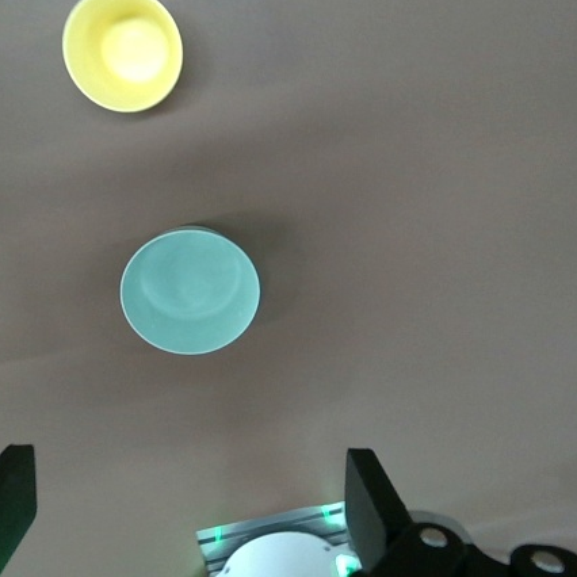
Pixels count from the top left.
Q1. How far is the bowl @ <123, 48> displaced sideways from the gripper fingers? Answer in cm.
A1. 7 centimeters left, approximately.

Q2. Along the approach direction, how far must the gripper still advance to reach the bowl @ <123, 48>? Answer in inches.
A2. That'd be 10 inches.

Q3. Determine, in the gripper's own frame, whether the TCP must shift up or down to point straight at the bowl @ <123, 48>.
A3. Shift up.

